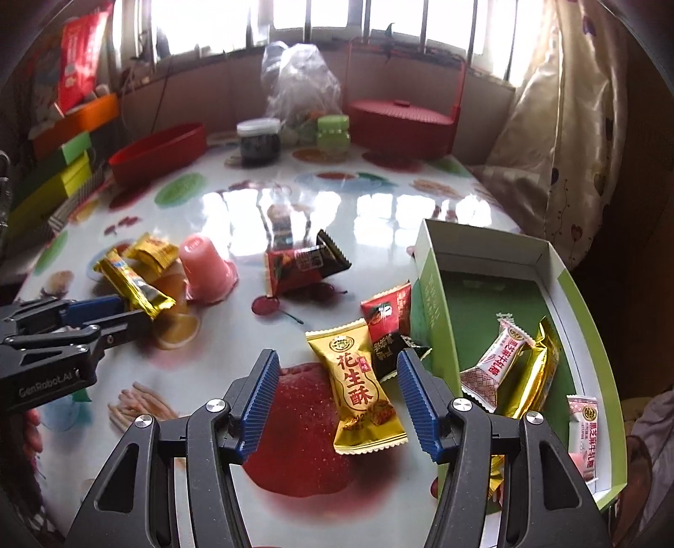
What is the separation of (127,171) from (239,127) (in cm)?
21.3

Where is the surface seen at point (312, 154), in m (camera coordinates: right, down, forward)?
(-0.037, -0.211, 0.375)

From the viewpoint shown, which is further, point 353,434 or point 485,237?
point 485,237

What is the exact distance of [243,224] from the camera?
24.4cm

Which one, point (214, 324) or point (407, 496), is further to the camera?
point (214, 324)

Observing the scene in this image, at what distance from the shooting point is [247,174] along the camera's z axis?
0.326 metres

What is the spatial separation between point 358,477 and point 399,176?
0.345m

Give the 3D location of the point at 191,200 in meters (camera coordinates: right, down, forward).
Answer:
(-0.183, -0.109, 0.279)

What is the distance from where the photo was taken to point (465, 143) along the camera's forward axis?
0.567 m

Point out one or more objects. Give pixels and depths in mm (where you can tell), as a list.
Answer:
- gold pastry packet [360, 390]: 123 mm
- gold bar [531, 375]: 122 mm
- curtain [548, 127]

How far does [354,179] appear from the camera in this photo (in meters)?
0.316

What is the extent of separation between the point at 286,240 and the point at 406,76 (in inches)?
21.60

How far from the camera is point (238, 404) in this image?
3.03 inches

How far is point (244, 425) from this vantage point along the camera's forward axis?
69 mm

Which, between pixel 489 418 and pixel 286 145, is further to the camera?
pixel 286 145

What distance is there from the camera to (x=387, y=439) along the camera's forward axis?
0.113m

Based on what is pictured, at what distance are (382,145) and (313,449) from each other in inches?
17.27

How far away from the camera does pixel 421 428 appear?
0.078 metres
